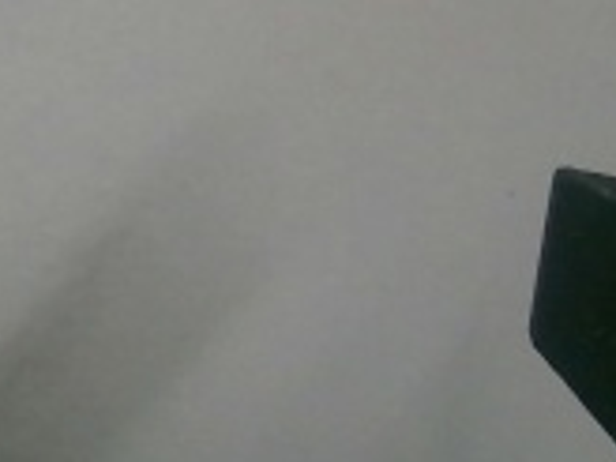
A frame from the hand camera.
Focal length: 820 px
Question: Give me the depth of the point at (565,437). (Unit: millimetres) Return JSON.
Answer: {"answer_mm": 171}

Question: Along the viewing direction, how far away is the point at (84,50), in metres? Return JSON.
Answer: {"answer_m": 0.159}

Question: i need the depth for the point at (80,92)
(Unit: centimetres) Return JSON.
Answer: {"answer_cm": 15.6}

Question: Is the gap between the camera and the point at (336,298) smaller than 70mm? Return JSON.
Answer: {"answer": false}

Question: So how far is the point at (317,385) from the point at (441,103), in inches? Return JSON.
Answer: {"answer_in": 2.8}

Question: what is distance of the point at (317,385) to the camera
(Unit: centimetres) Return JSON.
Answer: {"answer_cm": 15.4}

